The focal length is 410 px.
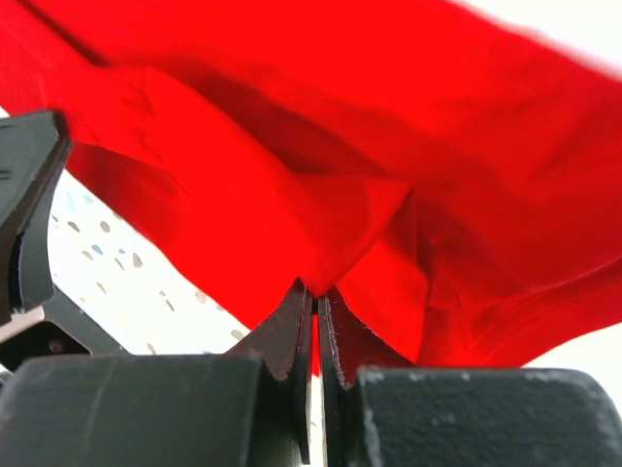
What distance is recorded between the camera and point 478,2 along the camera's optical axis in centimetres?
12.4

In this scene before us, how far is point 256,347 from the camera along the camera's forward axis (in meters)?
0.084

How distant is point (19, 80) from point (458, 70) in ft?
0.948

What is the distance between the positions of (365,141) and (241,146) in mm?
54

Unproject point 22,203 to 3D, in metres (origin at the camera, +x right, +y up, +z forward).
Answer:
(-0.133, 0.014, 0.189)

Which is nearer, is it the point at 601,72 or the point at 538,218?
the point at 601,72

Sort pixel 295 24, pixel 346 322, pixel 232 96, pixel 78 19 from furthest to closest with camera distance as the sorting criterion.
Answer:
pixel 78 19, pixel 232 96, pixel 295 24, pixel 346 322

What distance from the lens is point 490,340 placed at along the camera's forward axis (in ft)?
0.555

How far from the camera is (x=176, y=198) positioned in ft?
0.817

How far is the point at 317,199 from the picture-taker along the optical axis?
0.168 metres

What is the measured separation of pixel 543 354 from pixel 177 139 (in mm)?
185

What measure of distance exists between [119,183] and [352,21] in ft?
0.640

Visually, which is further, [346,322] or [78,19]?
[78,19]

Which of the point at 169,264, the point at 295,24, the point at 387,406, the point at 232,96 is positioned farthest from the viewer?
the point at 169,264

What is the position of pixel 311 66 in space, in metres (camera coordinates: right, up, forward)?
(0.000, 0.064, 0.157)

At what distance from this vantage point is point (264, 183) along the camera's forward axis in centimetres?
17.4

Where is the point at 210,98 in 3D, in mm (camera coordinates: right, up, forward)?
(-46, 62, 190)

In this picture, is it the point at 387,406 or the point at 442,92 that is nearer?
the point at 387,406

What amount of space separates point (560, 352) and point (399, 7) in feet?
0.481

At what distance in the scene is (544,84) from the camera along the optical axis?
0.121 meters

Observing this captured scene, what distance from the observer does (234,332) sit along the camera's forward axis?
0.996ft

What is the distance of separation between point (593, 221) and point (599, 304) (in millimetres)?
33

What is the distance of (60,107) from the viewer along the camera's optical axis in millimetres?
183
